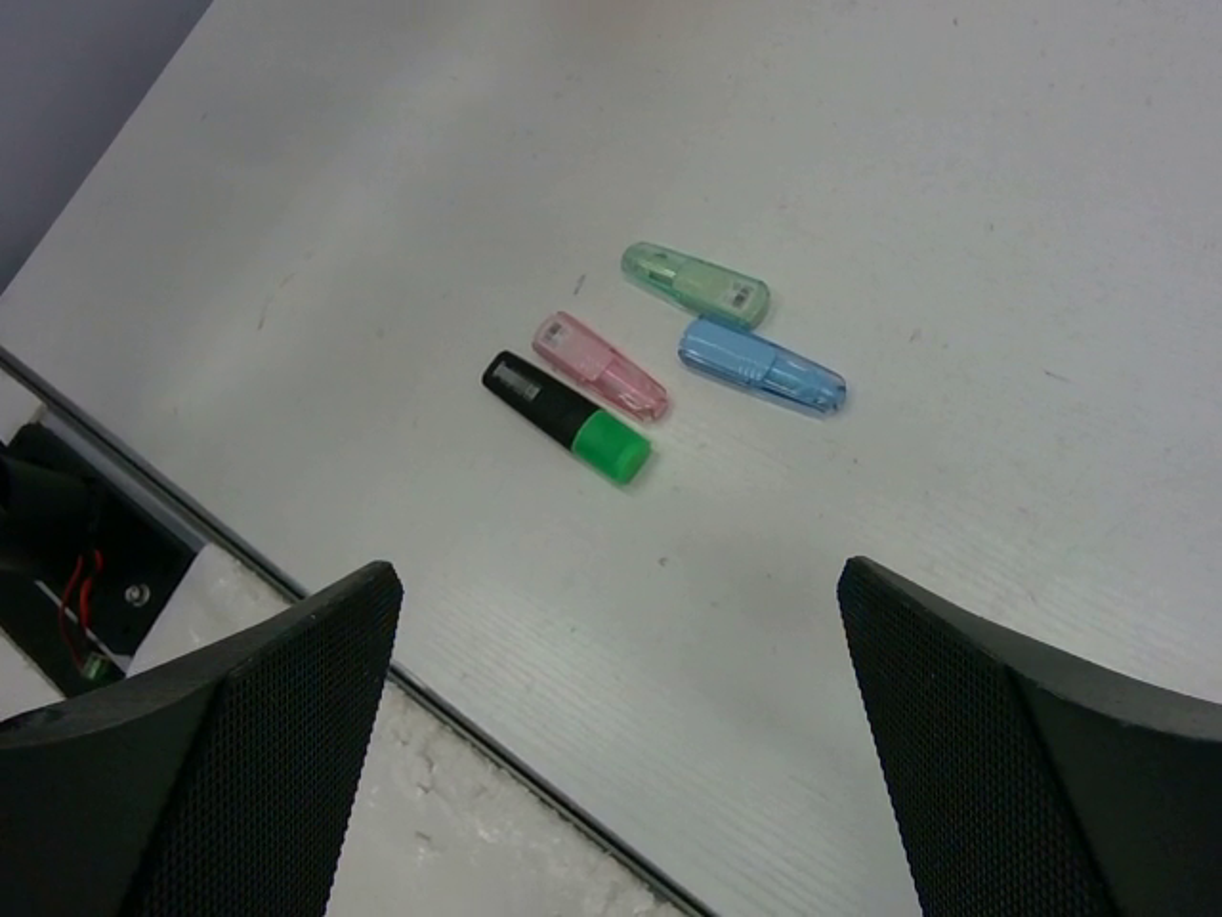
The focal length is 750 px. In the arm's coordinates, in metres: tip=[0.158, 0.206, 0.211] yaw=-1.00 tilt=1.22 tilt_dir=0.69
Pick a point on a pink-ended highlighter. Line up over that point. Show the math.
Pink-ended highlighter: pixel (566, 342)
Going straight down, the gripper lands at: (771, 648)
Gap right in the picture ~ -0.095 m
Gap up in the picture ~ 0.158 m
Picture right, in the arm's axes = (cos(yaw), sin(yaw)) = (cos(-1.00), sin(-1.00)) = (0.540, -0.841)
Picture up, in the arm's axes = (-sin(yaw), cos(yaw)) = (0.841, 0.540)
Move = gap right * picture right + gap up * picture up = -0.095 * (0.540, -0.841) + 0.158 * (0.841, 0.540) = (0.082, 0.165) m
Target = tip + move = (0.158, 0.206) + (0.082, 0.165) = (0.240, 0.371) m
Length of the move = sqrt(0.082**2 + 0.165**2) = 0.184 m
Lined up already (within 0.02 m)? 0.184 >= 0.02, so no
